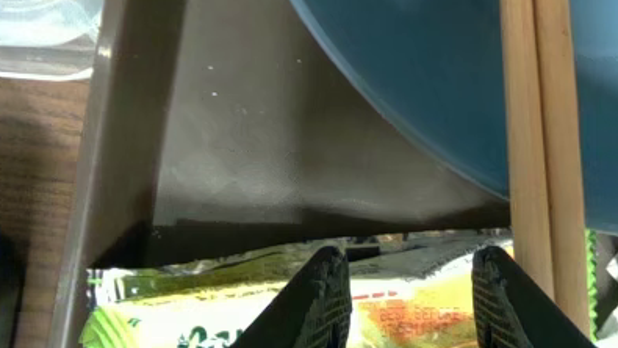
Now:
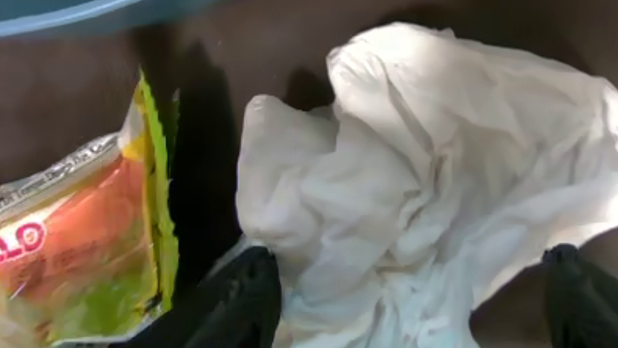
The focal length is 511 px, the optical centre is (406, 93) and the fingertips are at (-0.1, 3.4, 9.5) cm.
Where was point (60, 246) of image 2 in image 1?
[423, 302]
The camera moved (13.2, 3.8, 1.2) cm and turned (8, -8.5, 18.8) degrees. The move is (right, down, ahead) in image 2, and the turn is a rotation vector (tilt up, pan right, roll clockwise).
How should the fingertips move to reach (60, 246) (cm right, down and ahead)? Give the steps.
Same point in image 1: (423, 302)
Lens distortion: small
Corrected for the turn = (423, 302) rotated by (-8, 8.5, -18.8) degrees = (589, 365)
Disparity in x = 589 − 60 = 529 px
Pixels from centre = 589 − 406 = 183 px
Depth = (focal length × move right − pixels from centre × move ahead) / disparity = (511 × 13.2 − 183 × 1.2) / 529 = (6745.2 − 219.6) / 529 = 6525.6 / 529 = 12.3 cm
Right of the camera ≈ -8.5 cm
Down from the camera ≈ 3.7 cm
From the fingertips = (right, down, depth) − fingertips = (-8.5, 3.7, 12.3) − (-0.1, 3.4, 9.5) = (-8.4, 0.3, 2.8) cm
Between the fingers? no
